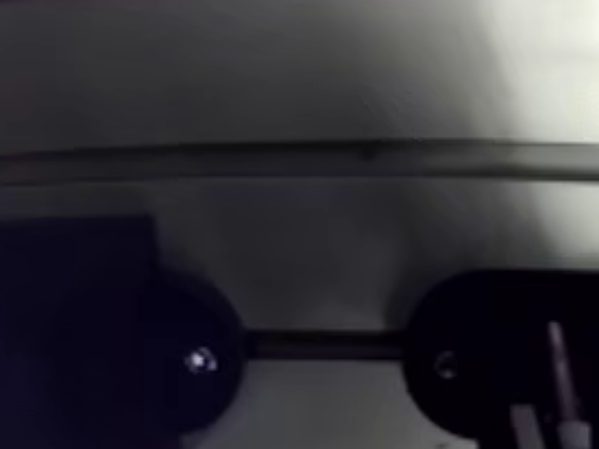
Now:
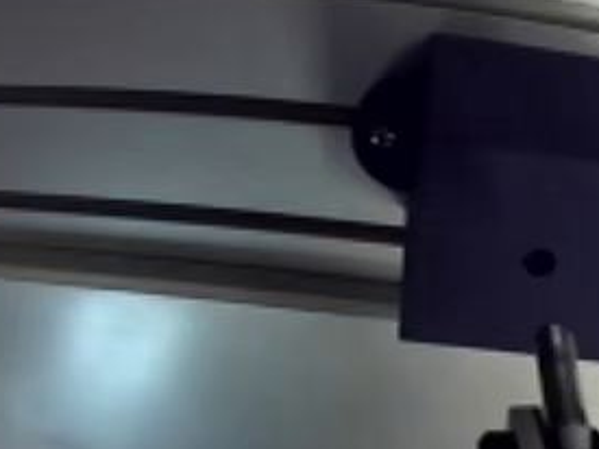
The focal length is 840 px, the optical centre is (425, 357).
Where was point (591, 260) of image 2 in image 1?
out of view
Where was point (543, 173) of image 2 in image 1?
out of view
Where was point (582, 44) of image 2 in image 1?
[66, 203]
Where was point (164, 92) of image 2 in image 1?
out of view
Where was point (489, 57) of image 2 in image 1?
out of view
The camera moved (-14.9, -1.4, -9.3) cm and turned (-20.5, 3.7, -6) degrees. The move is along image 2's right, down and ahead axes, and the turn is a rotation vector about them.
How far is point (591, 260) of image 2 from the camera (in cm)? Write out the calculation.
Same point in image 1: out of view, so can't triangulate
Depth by eye: about 23.9 cm
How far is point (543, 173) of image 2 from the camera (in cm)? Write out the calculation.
Same point in image 1: out of view, so can't triangulate
Depth by eye: about 22.0 cm
